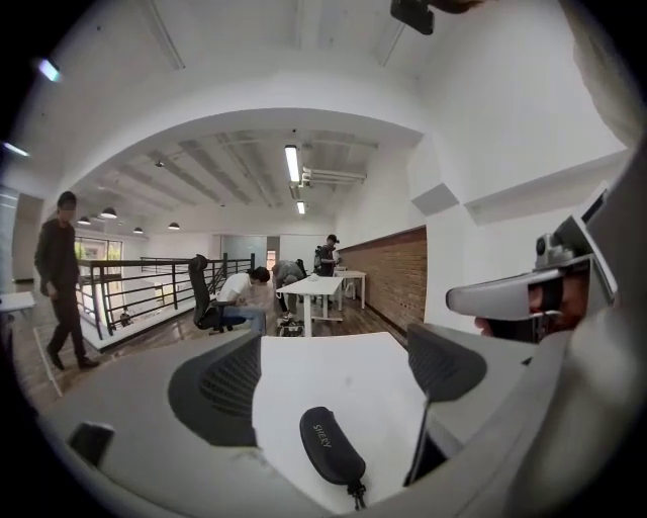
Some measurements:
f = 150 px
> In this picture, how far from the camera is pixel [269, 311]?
7.9 feet
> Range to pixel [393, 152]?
5.4 feet
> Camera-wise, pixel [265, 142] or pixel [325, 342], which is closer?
pixel [325, 342]
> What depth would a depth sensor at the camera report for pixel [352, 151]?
7.3 feet
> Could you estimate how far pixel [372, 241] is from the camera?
8.3 feet
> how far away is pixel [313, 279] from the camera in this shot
6.4 feet
